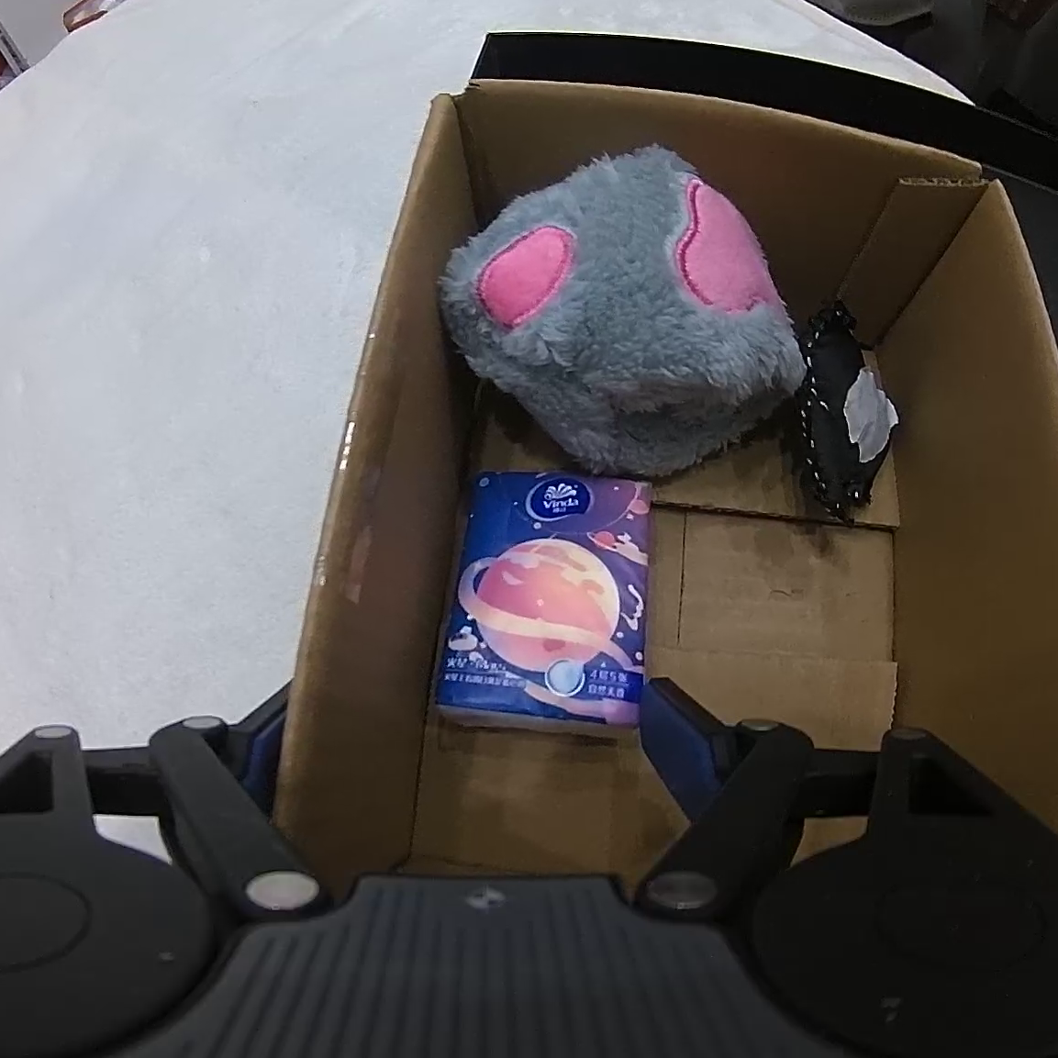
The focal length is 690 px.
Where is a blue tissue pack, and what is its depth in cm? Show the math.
Location: (549, 613)
Endpoints: (454, 594), (646, 606)
Size in pixels = √((646 − 454)² + (606 − 594)²) = 192 px
Real size ≈ 4.9 cm
Distance from the camera = focal length × real size / size in pixels = 690 × 4.9 / 192 = 17.6 cm
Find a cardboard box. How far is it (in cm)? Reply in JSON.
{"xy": [947, 613], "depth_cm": 15.0}
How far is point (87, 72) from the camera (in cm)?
35.5
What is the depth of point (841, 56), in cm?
26.3
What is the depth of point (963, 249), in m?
0.142
